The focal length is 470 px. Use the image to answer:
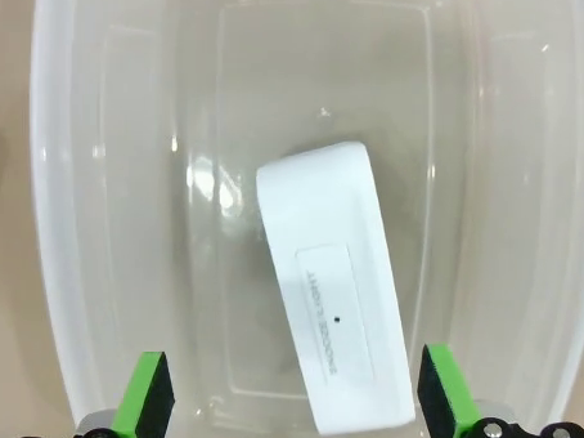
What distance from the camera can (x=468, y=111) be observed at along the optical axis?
239 millimetres

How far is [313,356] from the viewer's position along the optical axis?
19.5 centimetres

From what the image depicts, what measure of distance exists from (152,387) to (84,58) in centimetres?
12.6

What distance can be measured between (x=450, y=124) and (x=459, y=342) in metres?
0.129

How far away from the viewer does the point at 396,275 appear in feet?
0.859

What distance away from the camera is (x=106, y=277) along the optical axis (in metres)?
0.275

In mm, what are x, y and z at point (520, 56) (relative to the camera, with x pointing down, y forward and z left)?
(-81, 205, -114)

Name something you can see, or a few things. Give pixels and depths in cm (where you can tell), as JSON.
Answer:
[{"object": "bare clock", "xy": [333, 321], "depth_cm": 19.0}, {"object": "clear tub", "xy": [57, 166]}]

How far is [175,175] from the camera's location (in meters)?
0.259

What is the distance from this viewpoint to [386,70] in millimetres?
239

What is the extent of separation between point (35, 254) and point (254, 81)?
179 millimetres

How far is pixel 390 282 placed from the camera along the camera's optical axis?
18.7 cm

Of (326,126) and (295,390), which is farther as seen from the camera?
(295,390)

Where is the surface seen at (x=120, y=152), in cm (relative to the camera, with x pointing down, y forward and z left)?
(-3.8, 25.6, 9.9)

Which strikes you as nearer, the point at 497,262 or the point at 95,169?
the point at 95,169

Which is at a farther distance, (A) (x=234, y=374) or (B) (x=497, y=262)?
(A) (x=234, y=374)

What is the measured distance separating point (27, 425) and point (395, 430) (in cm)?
28.4

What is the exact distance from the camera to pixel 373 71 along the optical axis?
0.239m
